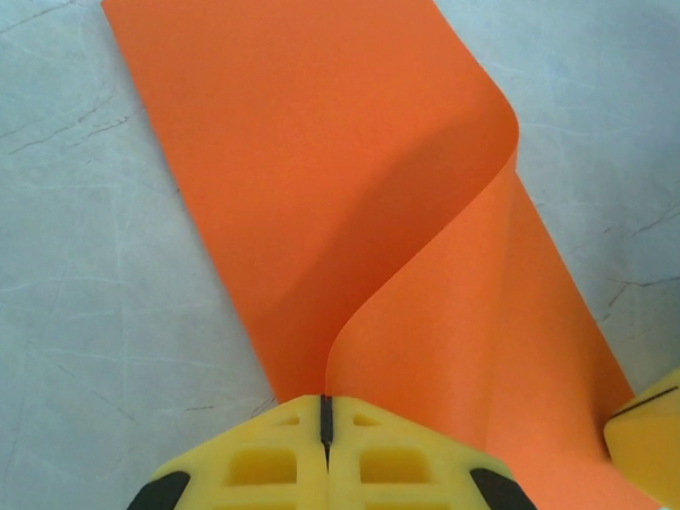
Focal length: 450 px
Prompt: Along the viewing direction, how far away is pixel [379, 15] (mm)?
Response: It's about 136 mm away.

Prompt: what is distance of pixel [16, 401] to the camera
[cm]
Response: Somewhere near 9.9 cm.

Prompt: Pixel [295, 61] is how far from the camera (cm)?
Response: Maybe 12.6 cm.

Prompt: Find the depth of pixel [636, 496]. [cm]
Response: That's 12.8 cm.

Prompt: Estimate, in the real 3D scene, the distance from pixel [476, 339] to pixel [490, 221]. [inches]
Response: approx 1.3 in

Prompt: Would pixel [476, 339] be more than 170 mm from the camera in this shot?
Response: No

